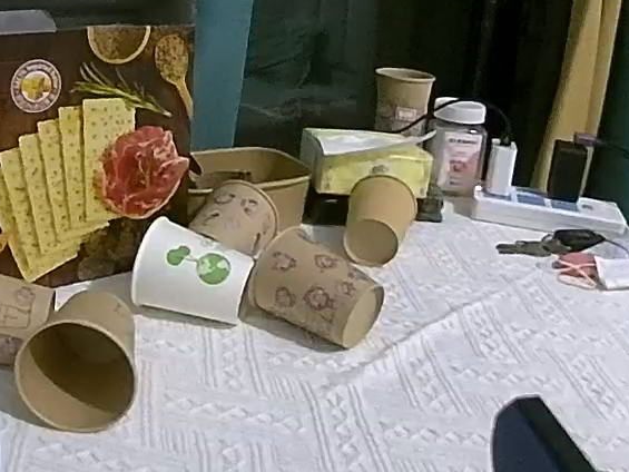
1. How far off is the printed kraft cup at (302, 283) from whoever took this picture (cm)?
About 49.7 centimetres
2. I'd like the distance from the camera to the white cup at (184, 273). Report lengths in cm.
About 50.6 centimetres
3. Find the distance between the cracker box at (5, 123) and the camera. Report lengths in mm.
About 489 millimetres
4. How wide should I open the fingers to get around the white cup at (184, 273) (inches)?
About 3.3 inches
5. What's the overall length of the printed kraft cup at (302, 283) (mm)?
About 98 millimetres
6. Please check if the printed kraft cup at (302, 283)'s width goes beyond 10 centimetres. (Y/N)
N
